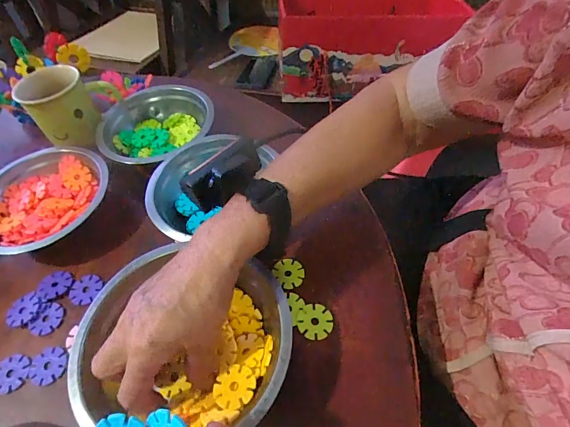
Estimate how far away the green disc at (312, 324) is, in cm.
31.5
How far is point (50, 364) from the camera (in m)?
0.31
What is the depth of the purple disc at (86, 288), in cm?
35.7
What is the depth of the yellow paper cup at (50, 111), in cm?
46.3
